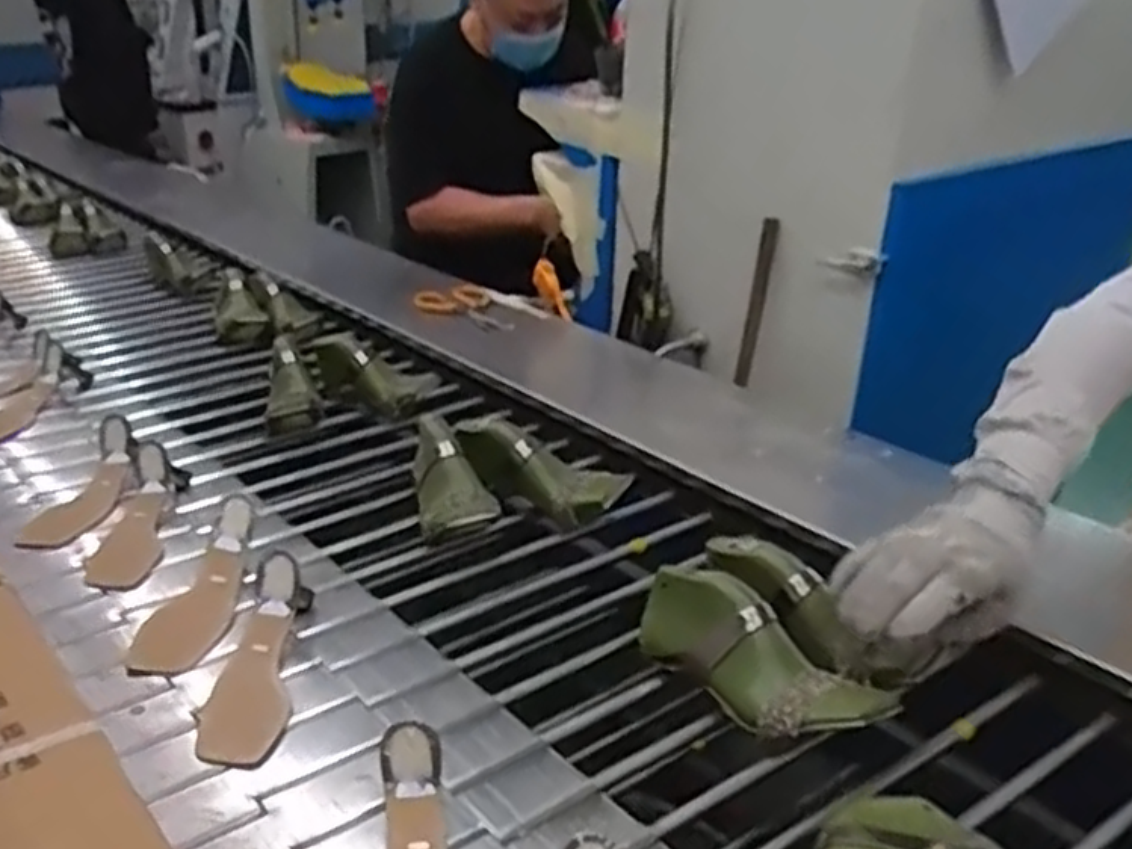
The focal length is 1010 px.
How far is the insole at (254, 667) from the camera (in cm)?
90.4
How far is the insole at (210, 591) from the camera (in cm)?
100.9
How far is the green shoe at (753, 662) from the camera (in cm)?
85.0
